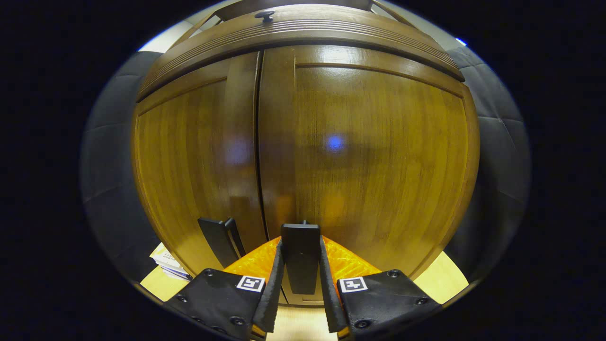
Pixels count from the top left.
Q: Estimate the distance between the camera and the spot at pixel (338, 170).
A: 12.5 centimeters
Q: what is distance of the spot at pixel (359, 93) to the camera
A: 10.5 centimeters
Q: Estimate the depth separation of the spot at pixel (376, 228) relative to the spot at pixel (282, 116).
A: 2.2 centimeters
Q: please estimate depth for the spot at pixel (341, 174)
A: 12.6 centimeters
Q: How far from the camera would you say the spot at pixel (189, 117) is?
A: 11.7 centimeters
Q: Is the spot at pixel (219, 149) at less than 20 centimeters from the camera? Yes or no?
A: Yes
